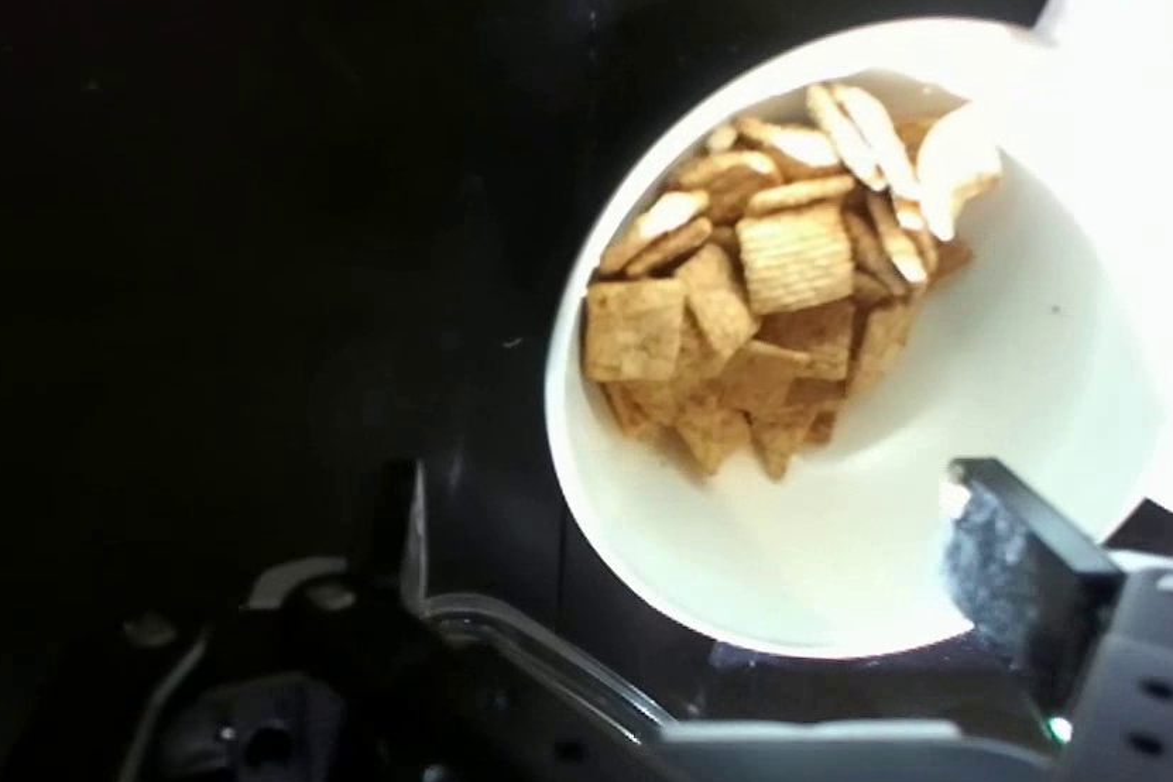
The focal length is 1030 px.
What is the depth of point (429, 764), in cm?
9.3
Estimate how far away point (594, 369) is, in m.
0.19
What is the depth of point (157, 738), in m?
0.09
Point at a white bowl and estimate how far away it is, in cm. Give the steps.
Pixel: (785, 563)
Opposite edges: (747, 72), (919, 644)
Span in pixels = √((919 − 747)² + (644 − 72)²) = 597 px
Physical span ≈ 11.1 cm
Distance from the camera = focal length × physical span / span in pixels = 1030 × 11.1 / 597 = 19.2 cm
